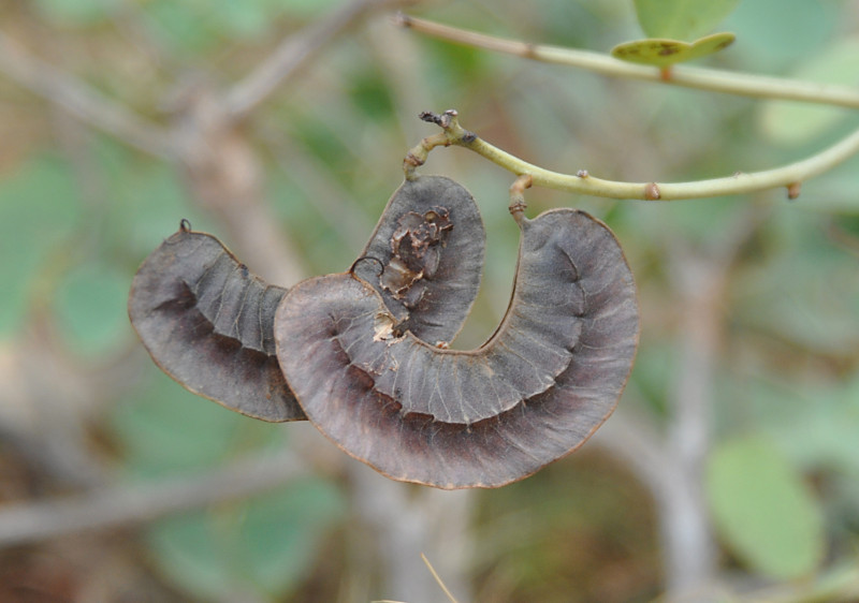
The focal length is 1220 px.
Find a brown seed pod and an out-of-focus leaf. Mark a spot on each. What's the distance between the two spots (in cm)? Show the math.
Brown seed pod: at (481, 383), depth ~ 11.2 cm
Out-of-focus leaf: at (248, 543), depth ~ 20.1 cm
Difference in the image plane ~ 4.7 cm
Depth difference = 20.1 - 11.2 = 8.9 cm
Total distance = sqrt(difference in the image plane**2 + depth difference**2) = sqrt(4.7**2 + 8.9**2) = 10.1 cm
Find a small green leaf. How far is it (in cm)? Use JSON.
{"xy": [765, 509], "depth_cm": 16.7}
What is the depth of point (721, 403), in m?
0.22
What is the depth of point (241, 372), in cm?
11.3
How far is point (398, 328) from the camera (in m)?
0.11
